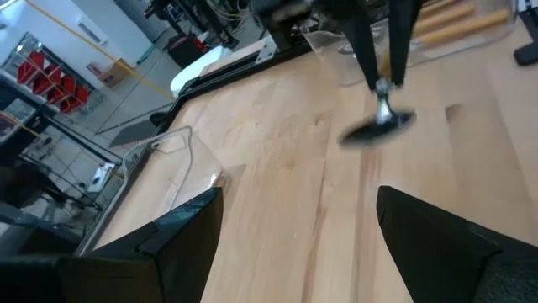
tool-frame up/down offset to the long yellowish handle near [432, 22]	10.4 centimetres up.
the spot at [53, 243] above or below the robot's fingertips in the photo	Below.
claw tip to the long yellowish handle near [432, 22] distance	42.8 centimetres.
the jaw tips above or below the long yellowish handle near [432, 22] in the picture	Below.
